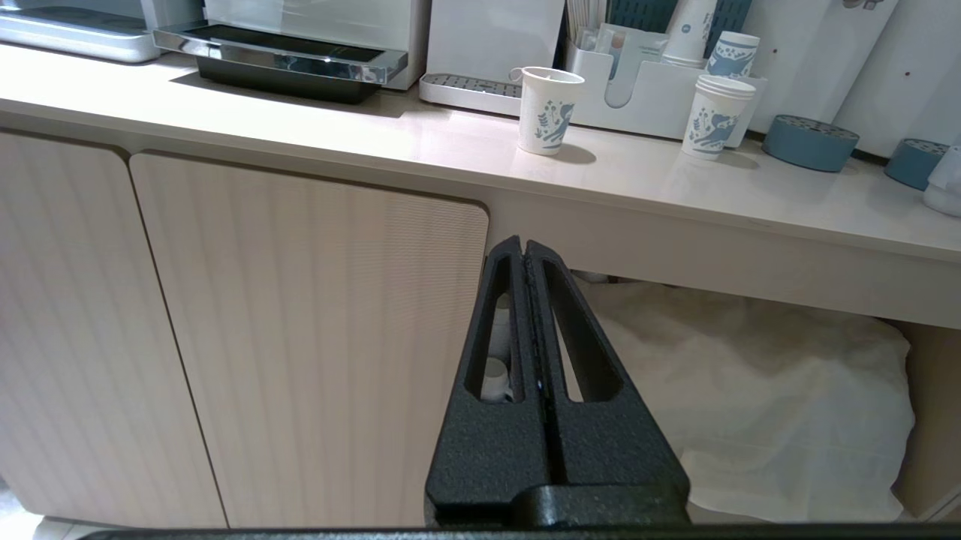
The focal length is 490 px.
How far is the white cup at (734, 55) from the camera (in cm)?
65.7
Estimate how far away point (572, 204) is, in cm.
53.7
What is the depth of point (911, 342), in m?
0.88
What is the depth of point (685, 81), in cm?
68.7
